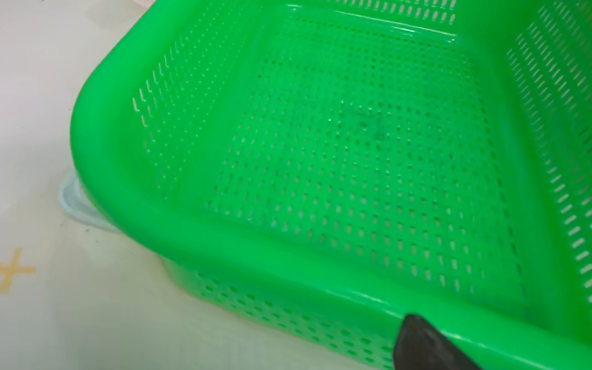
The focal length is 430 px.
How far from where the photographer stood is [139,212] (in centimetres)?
14.0

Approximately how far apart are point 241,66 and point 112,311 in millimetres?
197

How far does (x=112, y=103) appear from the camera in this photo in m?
0.18

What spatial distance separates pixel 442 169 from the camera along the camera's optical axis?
31.3cm

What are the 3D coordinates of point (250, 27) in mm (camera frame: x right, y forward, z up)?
(-38, 354, 124)

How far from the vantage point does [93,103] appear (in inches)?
6.82

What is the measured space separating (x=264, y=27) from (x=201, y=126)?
15.0cm

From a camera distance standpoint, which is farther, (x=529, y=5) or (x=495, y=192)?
(x=529, y=5)

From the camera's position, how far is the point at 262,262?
0.13 m

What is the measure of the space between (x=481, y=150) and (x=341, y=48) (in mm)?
131

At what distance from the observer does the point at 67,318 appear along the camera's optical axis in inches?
7.97

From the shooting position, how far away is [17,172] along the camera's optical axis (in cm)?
24.7

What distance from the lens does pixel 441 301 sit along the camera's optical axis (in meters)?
0.14

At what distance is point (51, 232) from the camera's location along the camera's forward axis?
226mm

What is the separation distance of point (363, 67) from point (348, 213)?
0.15 metres

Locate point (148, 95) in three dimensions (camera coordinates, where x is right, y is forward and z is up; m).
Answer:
(-0.074, 0.204, 0.041)

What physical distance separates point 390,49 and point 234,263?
0.32 metres

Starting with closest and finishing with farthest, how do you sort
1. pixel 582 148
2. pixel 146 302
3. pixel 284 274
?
pixel 284 274
pixel 146 302
pixel 582 148

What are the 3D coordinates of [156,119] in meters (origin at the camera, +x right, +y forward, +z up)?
(-0.073, 0.216, 0.031)

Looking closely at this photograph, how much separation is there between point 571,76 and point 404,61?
113 mm

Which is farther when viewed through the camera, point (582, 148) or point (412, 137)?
point (412, 137)

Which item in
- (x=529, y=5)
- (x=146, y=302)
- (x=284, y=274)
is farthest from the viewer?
(x=529, y=5)

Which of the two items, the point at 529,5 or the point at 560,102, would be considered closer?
the point at 560,102
